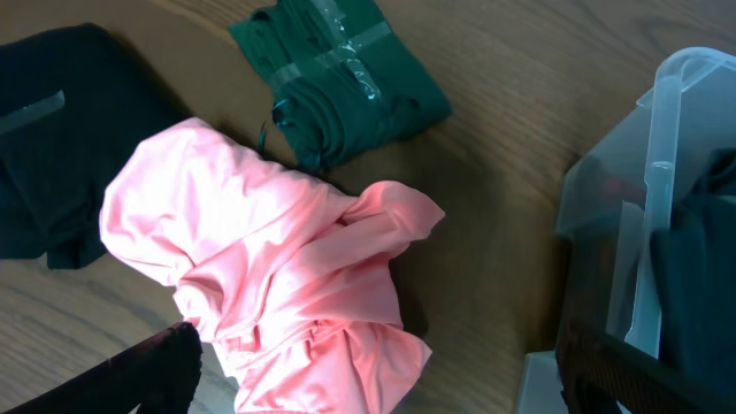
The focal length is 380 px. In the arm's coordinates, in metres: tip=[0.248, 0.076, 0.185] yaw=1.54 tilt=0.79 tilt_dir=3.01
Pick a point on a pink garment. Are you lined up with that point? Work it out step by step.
Pink garment: at (271, 248)
Where the gripper would land if it went straight down: (343, 335)
Error right in the picture ≈ -0.050 m
Error up in the picture ≈ 0.054 m
Picture right, in the arm's axes = (cos(yaw), sin(yaw)) = (cos(1.54), sin(1.54)) = (0.031, 1.000)
Picture up, in the arm's axes = (-sin(yaw), cos(yaw)) = (-1.000, 0.031)
Move = error right × picture right + error up × picture up = -0.050 × (0.031, 1.000) + 0.054 × (-1.000, 0.031) = (-0.056, -0.048) m
Goal = tip + move = (0.248, 0.076) + (-0.056, -0.048) = (0.192, 0.028) m
Distance to move = √((-0.056)² + (-0.048)²) = 0.074 m
Lined up (within 0.02 m)? 0.074 ≥ 0.02, so no
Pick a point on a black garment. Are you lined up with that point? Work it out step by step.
Black garment: at (67, 68)
Where the gripper would land if it went straight down: (343, 335)
Error right in the picture ≈ -0.212 m
Error up in the picture ≈ 0.186 m
Picture right, in the arm's axes = (cos(yaw), sin(yaw)) = (cos(1.54), sin(1.54)) = (0.031, 1.000)
Picture up, in the arm's axes = (-sin(yaw), cos(yaw)) = (-1.000, 0.031)
Move = error right × picture right + error up × picture up = -0.212 × (0.031, 1.000) + 0.186 × (-1.000, 0.031) = (-0.193, -0.206) m
Goal = tip + move = (0.248, 0.076) + (-0.193, -0.206) = (0.055, -0.130) m
Distance to move = √((-0.193)² + (-0.206)²) = 0.282 m
Lined up (within 0.02 m)? 0.282 ≥ 0.02, so no
